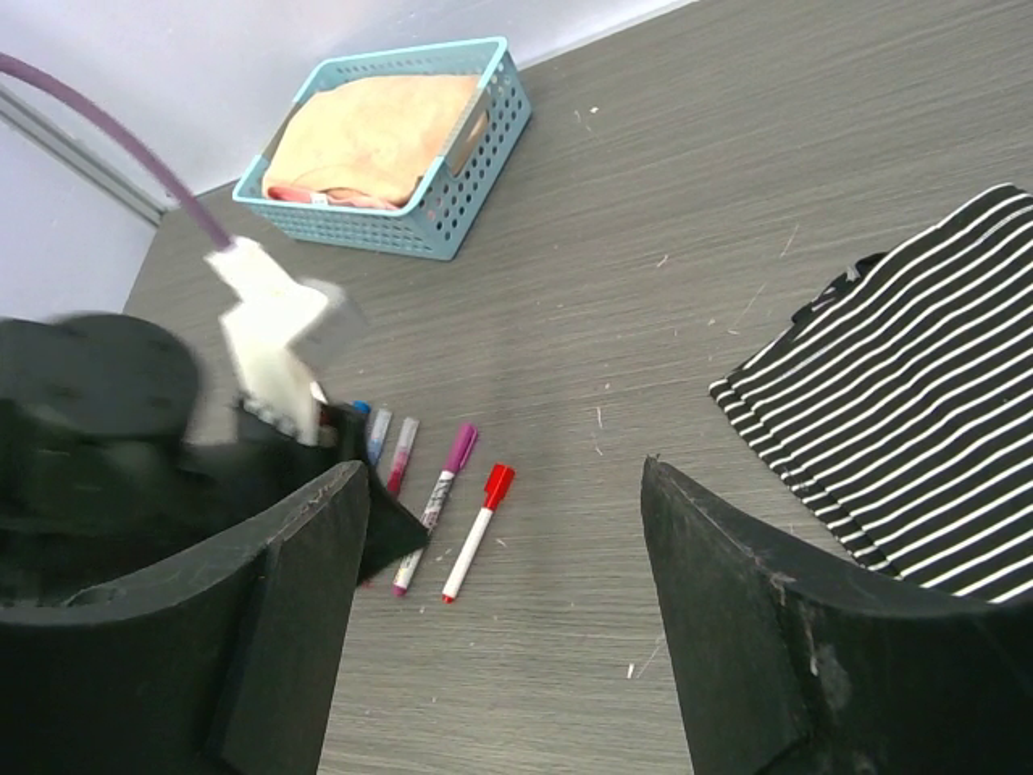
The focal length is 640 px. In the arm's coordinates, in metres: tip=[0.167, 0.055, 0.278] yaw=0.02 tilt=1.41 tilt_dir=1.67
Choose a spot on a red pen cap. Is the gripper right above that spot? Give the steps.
Red pen cap: at (501, 480)
Going straight down, the gripper lands at: (716, 638)
Error right in the picture ≈ -0.133 m
Error up in the picture ≈ 0.118 m
Picture right, in the arm's axes = (cos(yaw), sin(yaw)) = (cos(0.02), sin(0.02)) = (1.000, 0.020)
Picture up, in the arm's axes = (-sin(yaw), cos(yaw)) = (-0.020, 1.000)
Move = error right * picture right + error up * picture up = -0.133 * (1.000, 0.020) + 0.118 * (-0.020, 1.000) = (-0.135, 0.115) m
Goal = tip + move = (0.167, 0.055) + (-0.135, 0.115) = (0.032, 0.170) m
Distance to move = sqrt((-0.135)^2 + 0.115^2) = 0.177 m
Lined up (within 0.02 m)? 0.177 >= 0.02, so no
